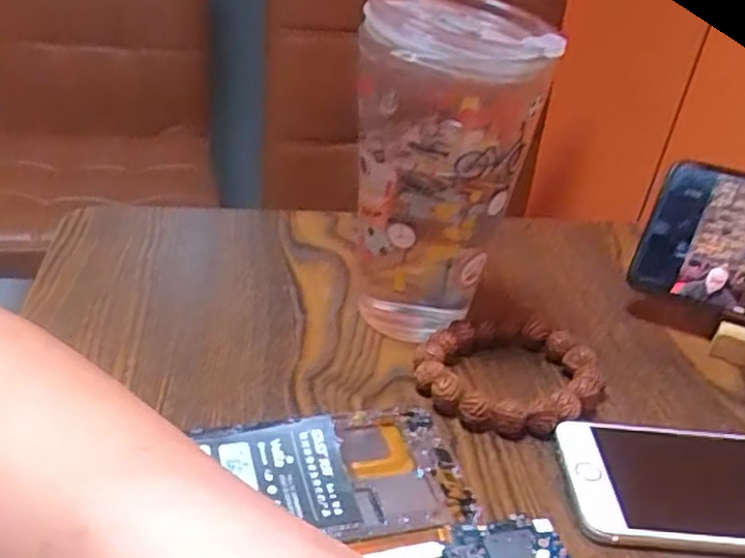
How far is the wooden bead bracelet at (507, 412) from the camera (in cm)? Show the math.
Edges: (412, 377), (604, 383)
Actual span ≈ 9.2 cm
Span in pixels = √((604 − 412)² + (383 − 377)²) = 192 px
Focal length ≈ 750 px
Distance = focal length × actual span / span in pixels = 750 × 9.2 / 192 = 35.9 cm
